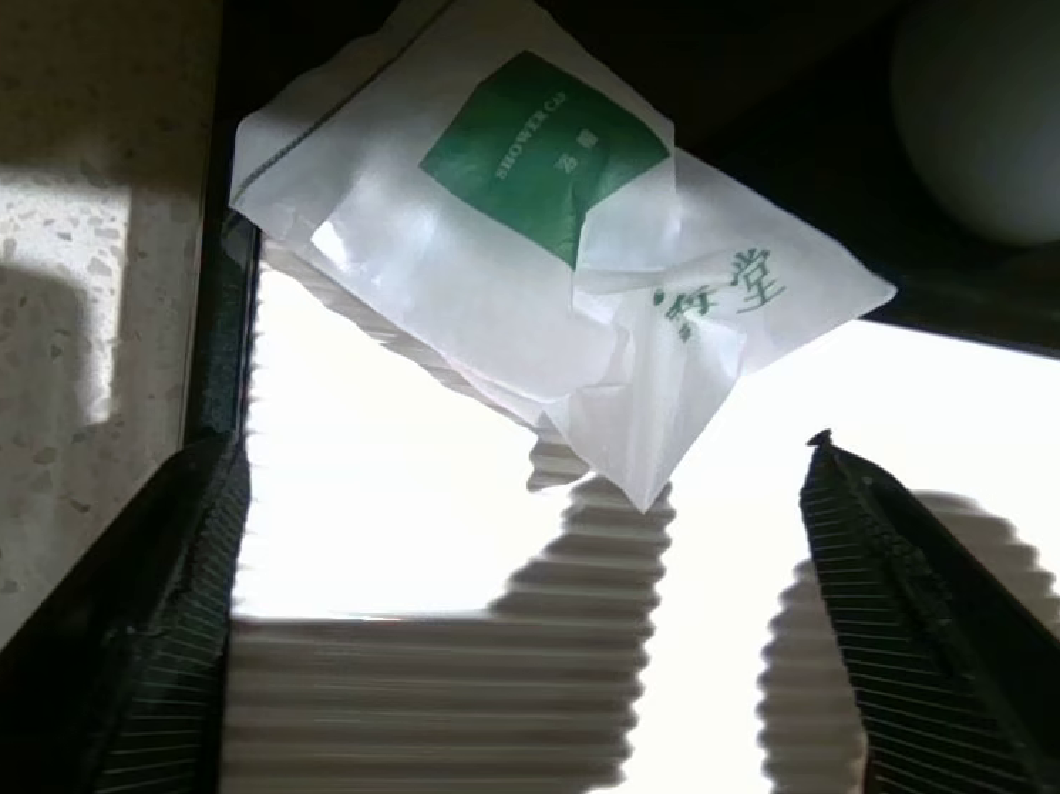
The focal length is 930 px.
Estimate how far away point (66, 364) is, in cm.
21.1
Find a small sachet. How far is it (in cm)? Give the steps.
Location: (537, 232)
Opposite edges: (329, 63), (733, 383)
Size in pixels = √((733 − 329)² + (383 − 63)²) = 515 px
True size ≈ 8.8 cm
Distance from the camera = focal length × true size ÷ size in pixels = 930 × 8.8 ÷ 515 = 15.9 cm
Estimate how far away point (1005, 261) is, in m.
0.222
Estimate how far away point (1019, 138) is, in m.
0.186
